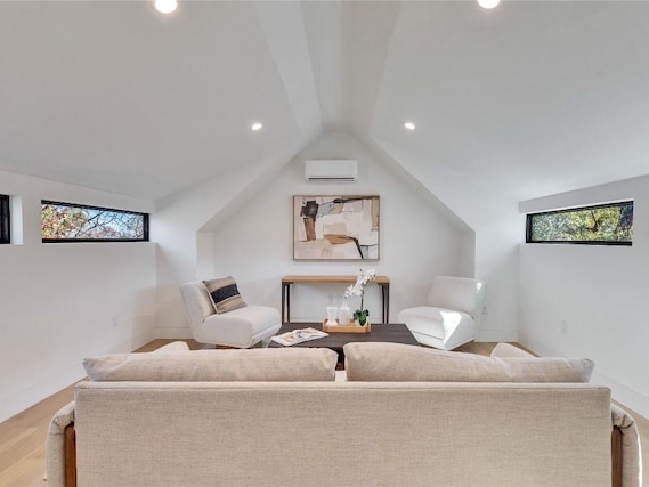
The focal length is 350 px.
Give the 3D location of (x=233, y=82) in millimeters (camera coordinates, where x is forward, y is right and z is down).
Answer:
(2479, -645, -1140)

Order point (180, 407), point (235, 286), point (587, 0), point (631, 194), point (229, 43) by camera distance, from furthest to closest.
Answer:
point (235, 286)
point (631, 194)
point (229, 43)
point (587, 0)
point (180, 407)

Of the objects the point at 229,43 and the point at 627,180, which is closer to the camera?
the point at 229,43

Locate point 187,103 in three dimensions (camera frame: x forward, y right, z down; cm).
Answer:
(253, -99, -101)

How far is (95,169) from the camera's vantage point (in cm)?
295

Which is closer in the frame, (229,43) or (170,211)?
(229,43)

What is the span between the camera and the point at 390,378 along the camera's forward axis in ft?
4.10

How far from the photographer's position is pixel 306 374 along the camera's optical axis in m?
1.26

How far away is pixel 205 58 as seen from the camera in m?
2.13

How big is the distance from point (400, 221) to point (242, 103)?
2.57 meters

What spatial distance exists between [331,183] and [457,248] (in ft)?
6.19

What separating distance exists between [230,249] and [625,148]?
415 centimetres

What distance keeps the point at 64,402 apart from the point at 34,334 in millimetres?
550

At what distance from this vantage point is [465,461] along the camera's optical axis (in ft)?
3.76

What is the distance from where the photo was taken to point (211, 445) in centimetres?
116

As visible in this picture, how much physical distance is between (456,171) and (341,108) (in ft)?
5.03

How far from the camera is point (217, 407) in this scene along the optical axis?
1168 millimetres

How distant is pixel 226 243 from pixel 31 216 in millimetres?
2259

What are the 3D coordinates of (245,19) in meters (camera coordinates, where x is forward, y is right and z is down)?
(1.96, -0.44, -1.26)

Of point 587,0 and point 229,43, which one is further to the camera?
point 229,43

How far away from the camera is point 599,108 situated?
2.02 metres

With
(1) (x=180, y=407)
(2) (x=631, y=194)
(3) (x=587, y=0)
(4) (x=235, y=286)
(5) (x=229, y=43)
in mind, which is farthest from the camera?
(4) (x=235, y=286)

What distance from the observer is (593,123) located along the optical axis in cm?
217
